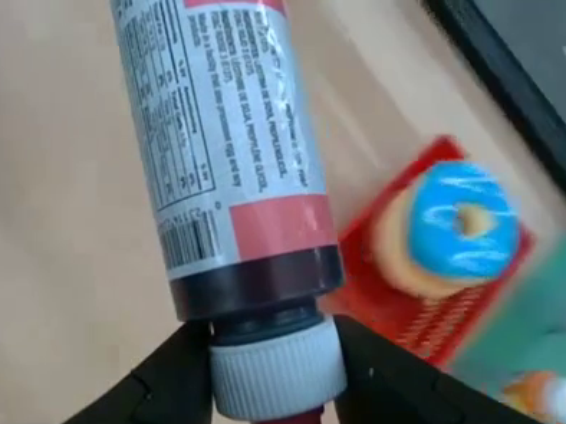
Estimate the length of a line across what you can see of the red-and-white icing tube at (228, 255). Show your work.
True span ≈ 3.3 cm
Edge pixels: (166, 269), (333, 234)
Apparent span = sqrt((333 - 166)^2 + (269 - 234)^2) = 171 px
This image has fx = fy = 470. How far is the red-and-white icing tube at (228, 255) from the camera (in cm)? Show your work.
Depth = focal length * true span / apparent span = 470 * 3.3 / 171 = 9.1 cm
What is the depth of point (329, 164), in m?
0.385
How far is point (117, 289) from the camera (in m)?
0.318
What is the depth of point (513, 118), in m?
0.448
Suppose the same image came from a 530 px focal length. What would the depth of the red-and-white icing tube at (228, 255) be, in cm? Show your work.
Depth = focal length * true span / apparent span = 530 * 3.3 / 171 = 10.2 cm
